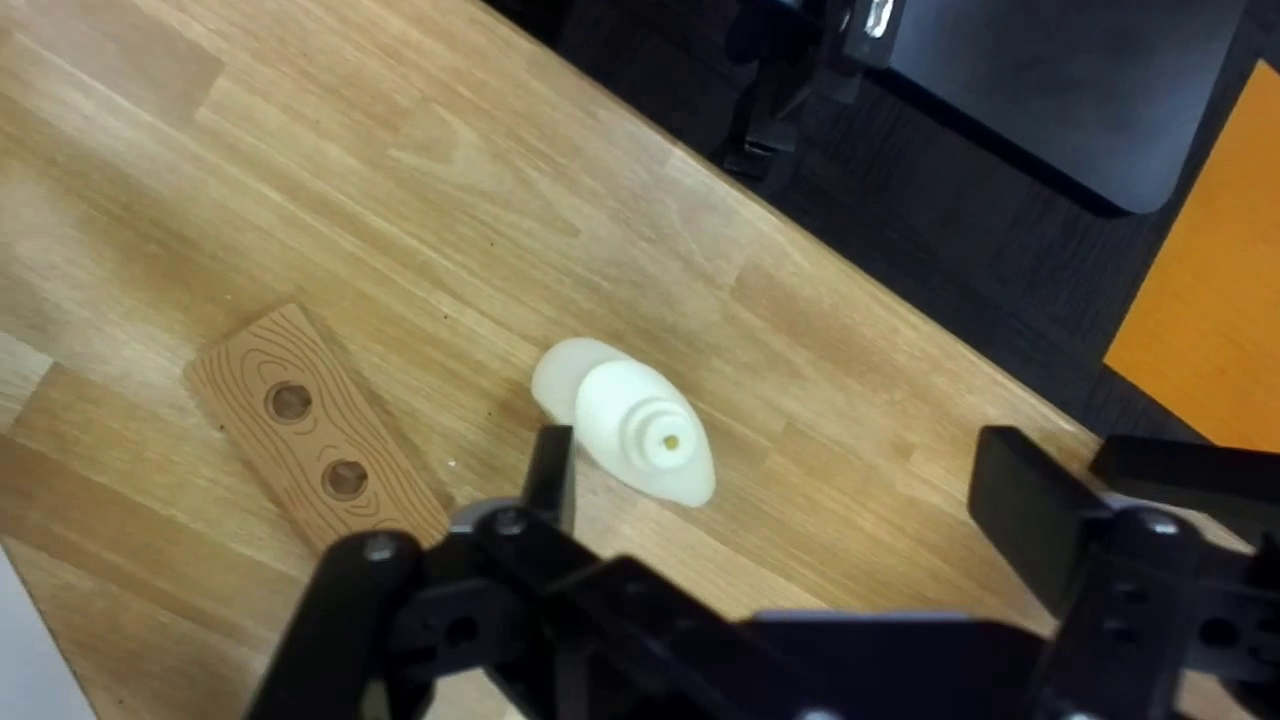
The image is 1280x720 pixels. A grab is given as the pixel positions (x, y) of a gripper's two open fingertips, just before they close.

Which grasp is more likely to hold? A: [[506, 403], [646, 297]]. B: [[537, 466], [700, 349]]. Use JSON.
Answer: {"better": "B", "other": "slips"}

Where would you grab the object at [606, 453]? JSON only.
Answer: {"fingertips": [[567, 490], [707, 375]]}

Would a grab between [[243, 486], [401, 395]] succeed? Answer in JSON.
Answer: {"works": true}

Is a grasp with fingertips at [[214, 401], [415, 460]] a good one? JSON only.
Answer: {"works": false, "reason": "too_narrow"}

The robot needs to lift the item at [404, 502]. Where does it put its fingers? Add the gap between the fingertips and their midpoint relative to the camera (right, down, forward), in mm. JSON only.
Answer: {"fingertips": [[237, 493], [408, 390]], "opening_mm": 63, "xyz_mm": [-104, 26, 243]}

